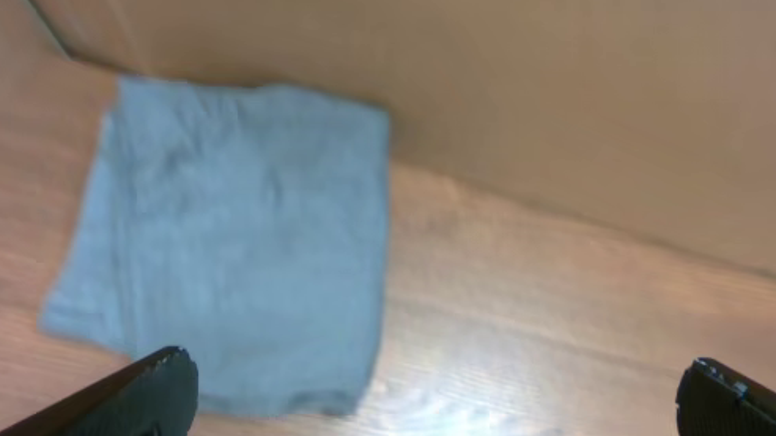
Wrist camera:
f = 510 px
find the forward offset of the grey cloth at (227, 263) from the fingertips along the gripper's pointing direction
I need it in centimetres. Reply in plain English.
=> The grey cloth is 30.9 cm ahead.
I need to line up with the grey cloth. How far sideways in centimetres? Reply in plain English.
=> 19.0 cm to the left or so.
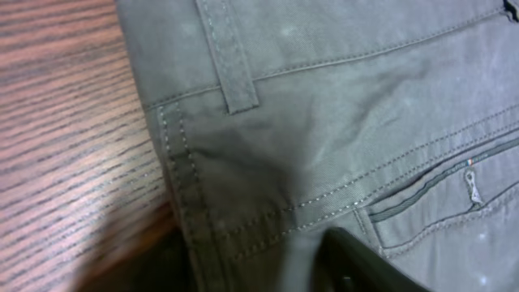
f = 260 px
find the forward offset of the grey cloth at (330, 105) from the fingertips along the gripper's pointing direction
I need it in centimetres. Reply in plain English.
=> The grey cloth is 2.4 cm ahead.
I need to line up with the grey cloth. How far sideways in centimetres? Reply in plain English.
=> 2.7 cm to the right or so.
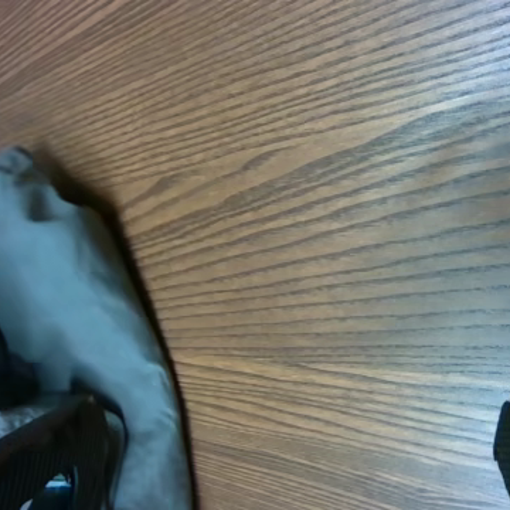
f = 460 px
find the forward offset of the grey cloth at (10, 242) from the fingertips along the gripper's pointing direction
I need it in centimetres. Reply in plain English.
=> The grey cloth at (10, 242) is 21.5 cm ahead.
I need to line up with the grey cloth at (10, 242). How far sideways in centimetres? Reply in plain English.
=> 20.0 cm to the left or so.
